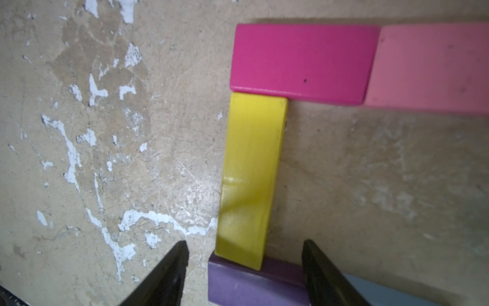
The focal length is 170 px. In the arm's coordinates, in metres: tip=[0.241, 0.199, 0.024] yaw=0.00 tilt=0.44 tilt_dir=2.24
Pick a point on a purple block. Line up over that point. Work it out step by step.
Purple block: at (254, 283)
Going straight down, the gripper lands at: (245, 247)
Offset right in the image ~ 0.005 m
Offset up in the image ~ -0.019 m
Image right, in the arm's axes = (cos(yaw), sin(yaw)) = (cos(0.00), sin(0.00)) = (1.000, 0.000)
Image up, in the arm's axes = (-sin(yaw), cos(yaw)) = (0.000, 1.000)
Move = offset right * image right + offset up * image up = 0.005 * (1.000, 0.000) + (-0.019) * (0.000, 1.000) = (0.005, -0.019) m
Target = tip + move = (0.241, 0.199) + (0.005, -0.019) = (0.246, 0.180) m
Length of the move = sqrt(0.005**2 + (-0.019)**2) = 0.01965 m
Lined up to begin with (within 0.02 m)? 0.01965 < 0.02, so yes
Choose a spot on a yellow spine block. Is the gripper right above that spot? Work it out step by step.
Yellow spine block: at (250, 179)
Going straight down, the gripper lands at: (245, 247)
Offset right in the image ~ 0.003 m
Offset up in the image ~ 0.038 m
Image right, in the arm's axes = (cos(yaw), sin(yaw)) = (cos(0.00), sin(0.00)) = (1.000, 0.000)
Image up, in the arm's axes = (-sin(yaw), cos(yaw)) = (0.000, 1.000)
Move = offset right * image right + offset up * image up = 0.003 * (1.000, 0.000) + 0.038 * (0.000, 1.000) = (0.003, 0.038) m
Target = tip + move = (0.241, 0.199) + (0.003, 0.038) = (0.244, 0.237) m
Length of the move = sqrt(0.003**2 + 0.038**2) = 0.038 m
Lined up (within 0.02 m)? 0.038 >= 0.02, so no
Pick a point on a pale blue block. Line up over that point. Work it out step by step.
Pale blue block: at (384, 291)
Going straight down, the gripper lands at: (245, 247)
Offset right in the image ~ 0.073 m
Offset up in the image ~ -0.017 m
Image right, in the arm's axes = (cos(yaw), sin(yaw)) = (cos(0.00), sin(0.00)) = (1.000, 0.000)
Image up, in the arm's axes = (-sin(yaw), cos(yaw)) = (0.000, 1.000)
Move = offset right * image right + offset up * image up = 0.073 * (1.000, 0.000) + (-0.017) * (0.000, 1.000) = (0.073, -0.017) m
Target = tip + move = (0.241, 0.199) + (0.073, -0.017) = (0.314, 0.182) m
Length of the move = sqrt(0.073**2 + (-0.017)**2) = 0.075 m
Lined up to begin with (within 0.02 m)? 0.075 >= 0.02, so no
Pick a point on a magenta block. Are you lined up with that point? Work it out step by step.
Magenta block: at (301, 61)
Going straight down, the gripper lands at: (245, 247)
Offset right in the image ~ 0.026 m
Offset up in the image ~ 0.090 m
Image right, in the arm's axes = (cos(yaw), sin(yaw)) = (cos(0.00), sin(0.00)) = (1.000, 0.000)
Image up, in the arm's axes = (-sin(yaw), cos(yaw)) = (0.000, 1.000)
Move = offset right * image right + offset up * image up = 0.026 * (1.000, 0.000) + 0.090 * (0.000, 1.000) = (0.026, 0.090) m
Target = tip + move = (0.241, 0.199) + (0.026, 0.090) = (0.267, 0.289) m
Length of the move = sqrt(0.026**2 + 0.090**2) = 0.094 m
Lined up (within 0.02 m)? 0.094 >= 0.02, so no
